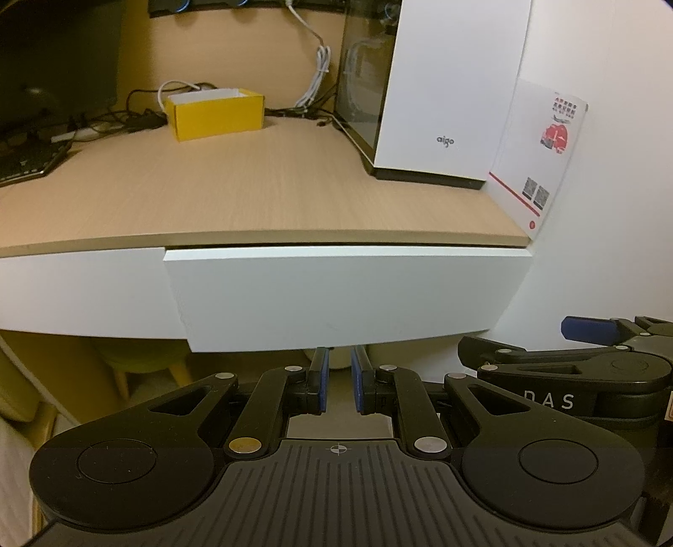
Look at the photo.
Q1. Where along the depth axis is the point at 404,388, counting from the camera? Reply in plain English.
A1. About 3.4 inches.

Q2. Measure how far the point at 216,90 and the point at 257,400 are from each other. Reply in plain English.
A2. Approximately 30.8 inches.

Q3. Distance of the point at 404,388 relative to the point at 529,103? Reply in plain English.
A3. It comes to 18.8 inches.

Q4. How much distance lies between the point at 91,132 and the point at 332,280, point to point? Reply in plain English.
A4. Roughly 29.2 inches in a straight line.

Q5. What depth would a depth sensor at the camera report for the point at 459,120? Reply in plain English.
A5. Somewhere near 15.9 inches.

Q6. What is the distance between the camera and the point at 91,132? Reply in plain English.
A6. 21.2 inches from the camera.

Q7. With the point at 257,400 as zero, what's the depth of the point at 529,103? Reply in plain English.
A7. 10.7 inches farther.

